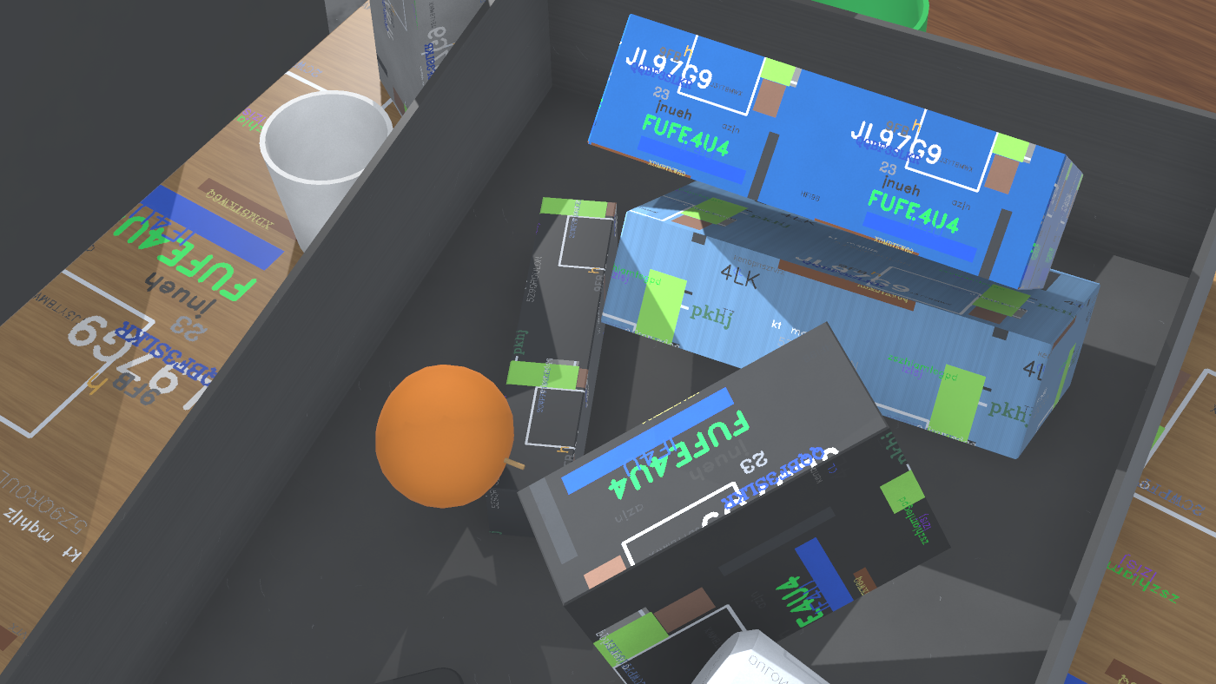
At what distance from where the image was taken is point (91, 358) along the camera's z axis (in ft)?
3.955

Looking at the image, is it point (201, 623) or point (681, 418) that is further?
point (201, 623)

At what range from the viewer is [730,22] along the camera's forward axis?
4.036 ft

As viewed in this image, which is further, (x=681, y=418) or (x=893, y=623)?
(x=893, y=623)

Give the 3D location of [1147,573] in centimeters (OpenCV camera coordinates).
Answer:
(26.5, 11.4, 110.4)

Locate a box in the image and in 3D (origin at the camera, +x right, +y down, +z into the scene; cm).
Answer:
[872, 299], at (12.3, -2.0, 104.5)

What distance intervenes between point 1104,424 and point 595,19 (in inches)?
14.36

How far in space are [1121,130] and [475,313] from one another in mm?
355

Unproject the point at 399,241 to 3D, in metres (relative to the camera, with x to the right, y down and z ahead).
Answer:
(-0.110, -0.053, 1.185)

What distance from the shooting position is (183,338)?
121.3 cm

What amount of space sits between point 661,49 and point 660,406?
0.788 ft

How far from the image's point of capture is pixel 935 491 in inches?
44.67

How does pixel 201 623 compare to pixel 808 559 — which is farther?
pixel 201 623

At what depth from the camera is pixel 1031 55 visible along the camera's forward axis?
5.440 feet

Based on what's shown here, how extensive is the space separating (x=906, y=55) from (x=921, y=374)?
224mm

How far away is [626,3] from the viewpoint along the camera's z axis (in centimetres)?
125.4

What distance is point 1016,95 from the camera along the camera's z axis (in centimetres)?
118.1

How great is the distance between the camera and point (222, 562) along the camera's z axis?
1102mm
